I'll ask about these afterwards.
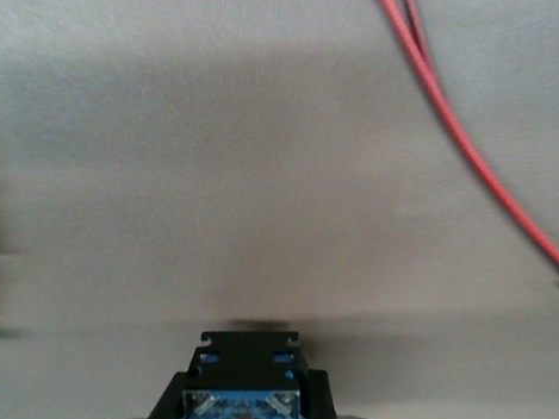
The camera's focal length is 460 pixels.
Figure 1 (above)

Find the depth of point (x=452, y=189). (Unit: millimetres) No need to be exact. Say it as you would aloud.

One hundred thirty-six millimetres

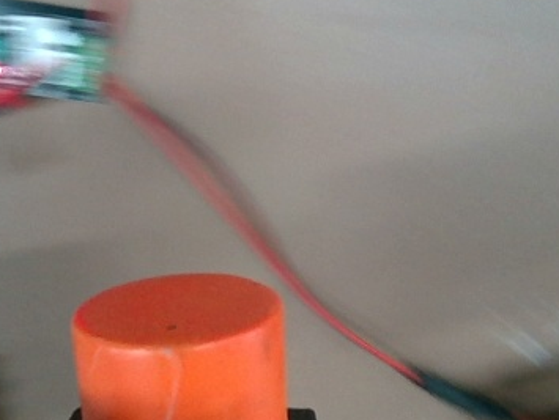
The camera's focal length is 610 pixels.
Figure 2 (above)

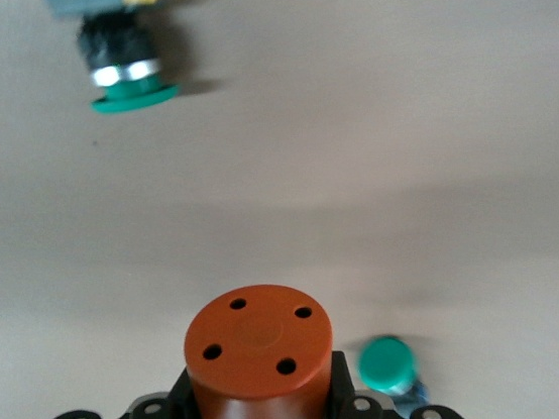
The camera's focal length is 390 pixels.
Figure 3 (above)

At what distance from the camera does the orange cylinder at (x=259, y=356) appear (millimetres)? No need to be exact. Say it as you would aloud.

One hundred twelve millimetres

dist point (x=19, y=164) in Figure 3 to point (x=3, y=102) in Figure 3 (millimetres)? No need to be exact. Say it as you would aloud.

Thirty-six millimetres

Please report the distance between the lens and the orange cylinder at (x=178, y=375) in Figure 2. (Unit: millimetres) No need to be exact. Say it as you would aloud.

One hundred nineteen millimetres

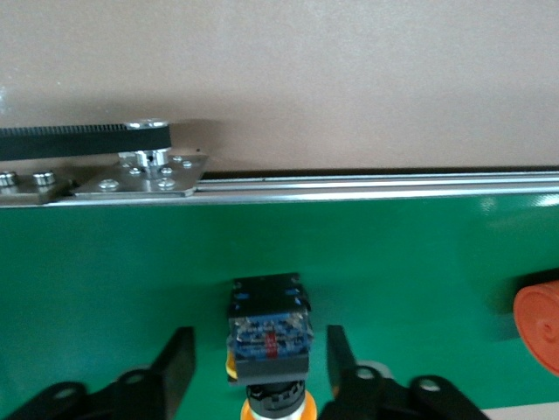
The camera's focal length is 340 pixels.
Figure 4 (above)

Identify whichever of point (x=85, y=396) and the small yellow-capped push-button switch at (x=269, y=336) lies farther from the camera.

The small yellow-capped push-button switch at (x=269, y=336)

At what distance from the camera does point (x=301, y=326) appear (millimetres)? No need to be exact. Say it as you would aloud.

One hundred forty-one millimetres

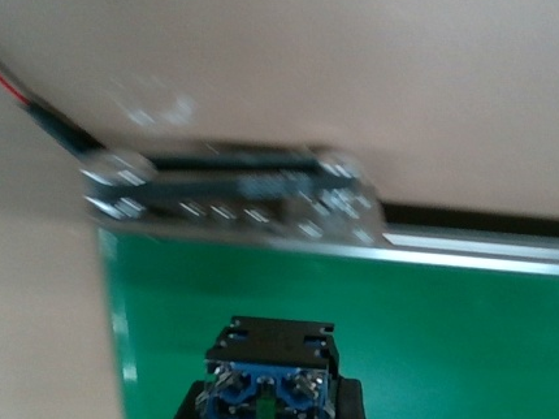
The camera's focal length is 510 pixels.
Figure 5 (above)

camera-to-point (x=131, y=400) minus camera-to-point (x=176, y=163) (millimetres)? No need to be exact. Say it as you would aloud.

Forty-seven millimetres

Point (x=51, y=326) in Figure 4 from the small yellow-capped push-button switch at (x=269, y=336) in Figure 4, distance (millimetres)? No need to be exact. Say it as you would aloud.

One hundred six millimetres

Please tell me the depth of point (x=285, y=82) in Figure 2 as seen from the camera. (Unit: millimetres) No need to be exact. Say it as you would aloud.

Two hundred fifty-one millimetres

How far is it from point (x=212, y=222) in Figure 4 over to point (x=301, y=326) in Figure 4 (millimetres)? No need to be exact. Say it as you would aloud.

Fifty-seven millimetres

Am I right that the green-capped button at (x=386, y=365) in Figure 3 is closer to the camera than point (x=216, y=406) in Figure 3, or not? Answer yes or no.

No

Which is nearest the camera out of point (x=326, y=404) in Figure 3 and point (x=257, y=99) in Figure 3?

Point (x=326, y=404) in Figure 3

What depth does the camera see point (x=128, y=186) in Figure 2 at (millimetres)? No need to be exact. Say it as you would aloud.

Two hundred fifty-five millimetres

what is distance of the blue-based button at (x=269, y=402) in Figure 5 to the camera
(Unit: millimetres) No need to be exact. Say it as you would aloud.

One hundred twenty-four millimetres

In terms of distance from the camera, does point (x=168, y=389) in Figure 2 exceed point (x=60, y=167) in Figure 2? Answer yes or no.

No

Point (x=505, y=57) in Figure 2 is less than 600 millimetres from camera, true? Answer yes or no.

Yes

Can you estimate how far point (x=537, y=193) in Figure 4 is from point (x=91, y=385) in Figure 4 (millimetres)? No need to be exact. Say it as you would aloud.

Two hundred forty-three millimetres

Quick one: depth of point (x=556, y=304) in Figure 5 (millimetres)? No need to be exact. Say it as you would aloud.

Two hundred thirty-six millimetres

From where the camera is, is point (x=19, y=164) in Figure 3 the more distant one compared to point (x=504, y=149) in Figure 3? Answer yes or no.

Yes

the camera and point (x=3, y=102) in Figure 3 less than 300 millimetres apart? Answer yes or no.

Yes

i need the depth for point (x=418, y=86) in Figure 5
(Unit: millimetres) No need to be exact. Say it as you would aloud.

Two hundred sixty millimetres

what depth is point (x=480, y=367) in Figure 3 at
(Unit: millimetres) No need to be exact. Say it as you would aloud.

Two hundred sixty-six millimetres

